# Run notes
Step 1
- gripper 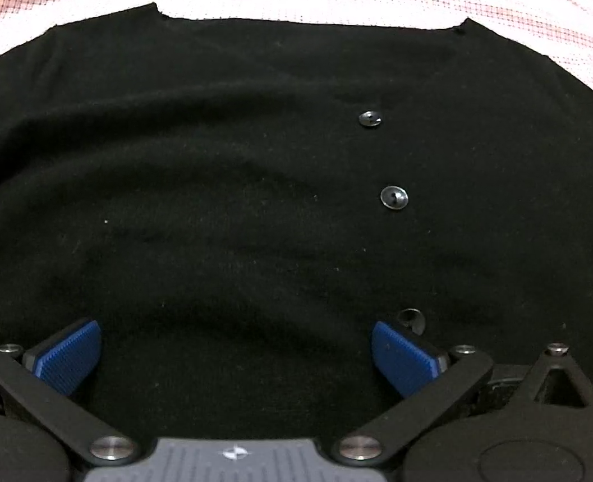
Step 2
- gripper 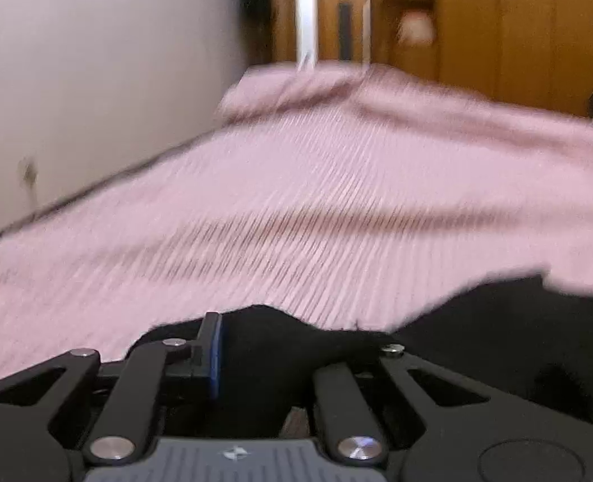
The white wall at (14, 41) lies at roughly 43.5 in from the camera.
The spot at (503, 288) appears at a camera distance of 13.1 in.
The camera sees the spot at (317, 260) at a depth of 15.2 in.
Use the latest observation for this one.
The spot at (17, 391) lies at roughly 2.8 in from the camera.
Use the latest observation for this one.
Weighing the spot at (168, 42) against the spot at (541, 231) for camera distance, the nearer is the spot at (541, 231).
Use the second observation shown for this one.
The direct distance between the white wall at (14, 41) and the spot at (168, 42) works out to 38.6 in.
